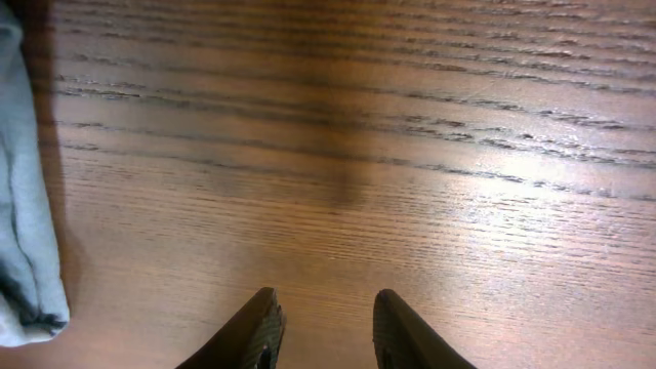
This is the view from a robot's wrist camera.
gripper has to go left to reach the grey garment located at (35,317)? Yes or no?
yes
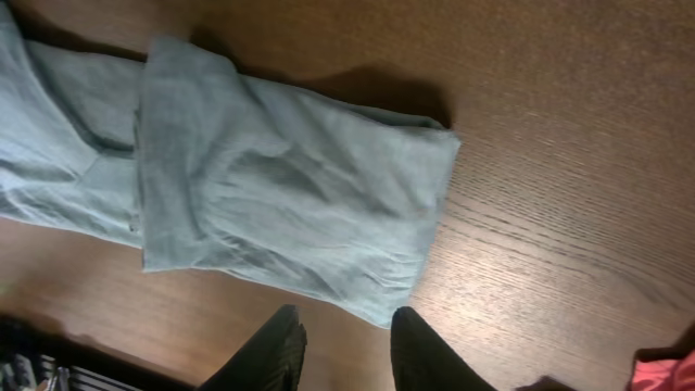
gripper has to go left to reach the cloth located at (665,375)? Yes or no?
no
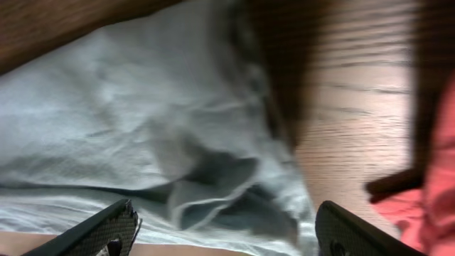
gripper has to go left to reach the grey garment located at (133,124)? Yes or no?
yes
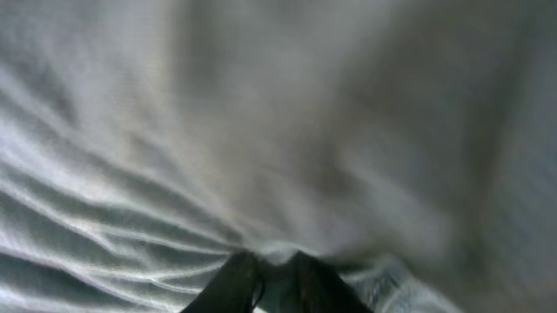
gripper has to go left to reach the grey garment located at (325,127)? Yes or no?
no
